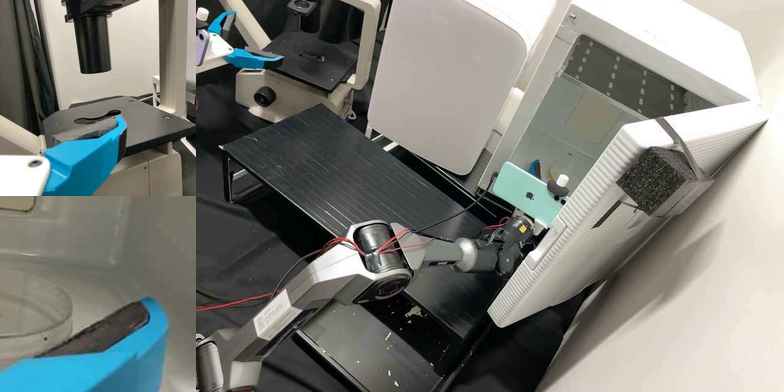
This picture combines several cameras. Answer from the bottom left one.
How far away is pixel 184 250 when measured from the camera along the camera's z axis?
274 millimetres

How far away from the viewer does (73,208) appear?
341 mm

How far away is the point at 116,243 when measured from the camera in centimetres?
35.6

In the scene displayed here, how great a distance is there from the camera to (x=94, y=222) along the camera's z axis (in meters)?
0.348

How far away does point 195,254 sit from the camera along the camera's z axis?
262 mm

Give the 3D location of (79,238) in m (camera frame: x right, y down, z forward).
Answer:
(-0.014, -0.044, 0.350)

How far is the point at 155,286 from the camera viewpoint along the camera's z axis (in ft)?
1.018

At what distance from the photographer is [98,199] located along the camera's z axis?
341mm

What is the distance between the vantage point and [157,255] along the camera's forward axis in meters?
0.310

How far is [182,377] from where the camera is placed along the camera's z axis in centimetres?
19.8
